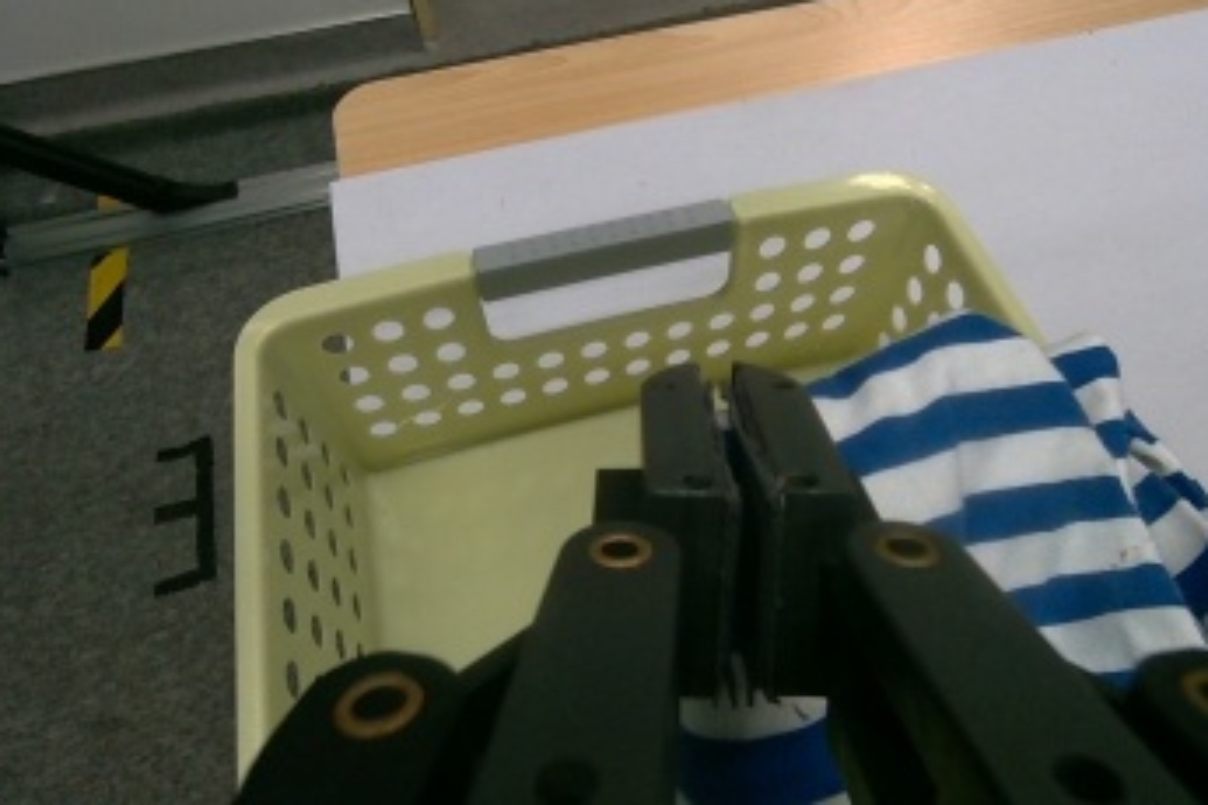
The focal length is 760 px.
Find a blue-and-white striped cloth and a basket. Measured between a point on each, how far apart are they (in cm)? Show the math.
Blue-and-white striped cloth: at (999, 449), depth ~ 12.5 cm
Basket: at (428, 432), depth ~ 26.4 cm
Gap in the image plane ~ 13.2 cm
Depth gap = 26.4 - 12.5 = 13.9 cm
Straight-line distance = sqrt(gap in the image plane**2 + depth gap**2) = sqrt(13.2**2 + 13.9**2) = 19.2 cm
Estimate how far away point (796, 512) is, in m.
0.080
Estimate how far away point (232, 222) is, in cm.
112.5
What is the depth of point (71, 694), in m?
0.790
